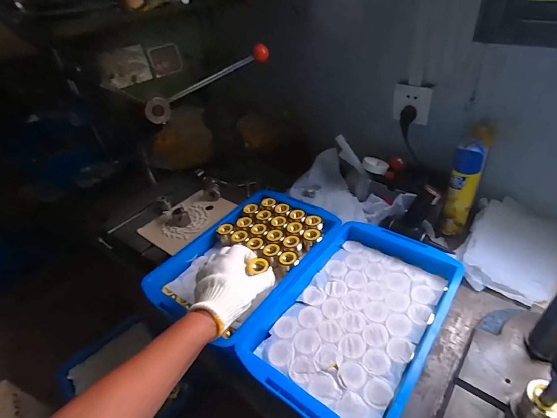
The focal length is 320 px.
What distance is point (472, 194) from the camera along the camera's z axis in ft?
2.121

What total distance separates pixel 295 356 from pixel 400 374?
0.511 feet

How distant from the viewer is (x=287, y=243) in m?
0.649

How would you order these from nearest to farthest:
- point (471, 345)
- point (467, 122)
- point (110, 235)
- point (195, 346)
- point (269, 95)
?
point (195, 346), point (471, 345), point (467, 122), point (110, 235), point (269, 95)

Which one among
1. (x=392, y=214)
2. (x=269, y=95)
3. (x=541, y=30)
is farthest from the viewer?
(x=269, y=95)

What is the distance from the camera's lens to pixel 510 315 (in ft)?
1.615

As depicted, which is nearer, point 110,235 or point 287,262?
point 287,262

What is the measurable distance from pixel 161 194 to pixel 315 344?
27.31 inches

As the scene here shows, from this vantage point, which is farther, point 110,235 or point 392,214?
point 110,235

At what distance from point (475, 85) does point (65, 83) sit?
1042 mm

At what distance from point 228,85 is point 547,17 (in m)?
0.704

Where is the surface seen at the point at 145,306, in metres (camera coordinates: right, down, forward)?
(-0.415, 0.310, 1.069)

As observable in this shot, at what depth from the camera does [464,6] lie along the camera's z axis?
0.567 metres

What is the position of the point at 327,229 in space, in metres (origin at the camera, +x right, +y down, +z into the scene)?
(0.106, 0.043, 0.671)

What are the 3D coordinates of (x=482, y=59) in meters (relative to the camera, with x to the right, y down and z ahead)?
(0.391, -0.286, 0.581)

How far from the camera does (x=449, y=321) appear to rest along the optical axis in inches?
21.62

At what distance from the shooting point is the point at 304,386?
0.456 m

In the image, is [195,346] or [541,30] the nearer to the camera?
[195,346]

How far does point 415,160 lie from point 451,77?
7.67 inches

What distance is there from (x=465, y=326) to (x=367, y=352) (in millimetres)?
202

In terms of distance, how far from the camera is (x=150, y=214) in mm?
862

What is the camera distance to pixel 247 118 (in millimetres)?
969

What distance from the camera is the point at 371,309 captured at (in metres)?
0.536
